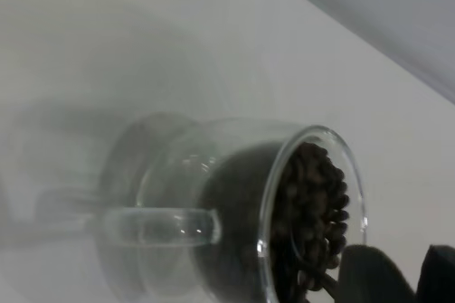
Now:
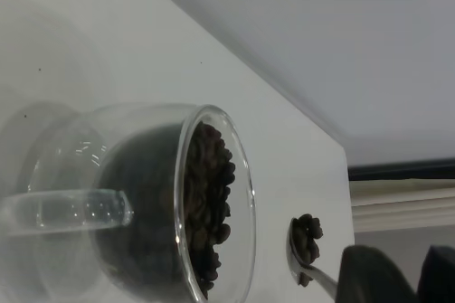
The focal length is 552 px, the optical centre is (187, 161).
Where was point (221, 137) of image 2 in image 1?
[327, 156]
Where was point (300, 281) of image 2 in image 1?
hidden
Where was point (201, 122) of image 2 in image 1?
[303, 142]
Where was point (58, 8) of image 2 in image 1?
[181, 24]
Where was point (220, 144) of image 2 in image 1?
[326, 162]
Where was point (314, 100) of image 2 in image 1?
out of view
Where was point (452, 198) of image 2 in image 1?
out of view
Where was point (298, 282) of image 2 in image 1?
hidden
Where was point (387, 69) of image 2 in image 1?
out of view
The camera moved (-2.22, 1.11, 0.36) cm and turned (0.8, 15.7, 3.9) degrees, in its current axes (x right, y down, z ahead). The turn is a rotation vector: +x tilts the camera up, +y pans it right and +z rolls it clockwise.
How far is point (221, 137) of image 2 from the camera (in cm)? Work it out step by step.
Same point in image 1: (327, 156)
Lens distortion: small
With the camera's turn undone = (327, 156) rotated by (-0.8, -15.7, -3.9) degrees = (173, 160)
Parallax in x = 173 - 221 = -48 px
Pixels from centre = 173 - 187 = -14 px
Depth = (focal length · move right - pixels from centre · move ahead) / parallax = (552 · (-2.22) - (-14) · 0.36) / (-48) = (-1225.44 - (-5.04)) / (-48) = -1220.4 / (-48) = 25.4 cm
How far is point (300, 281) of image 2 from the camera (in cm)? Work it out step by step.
Same point in image 1: hidden, so can't triangulate
Depth by eye ≈ 63.8 cm
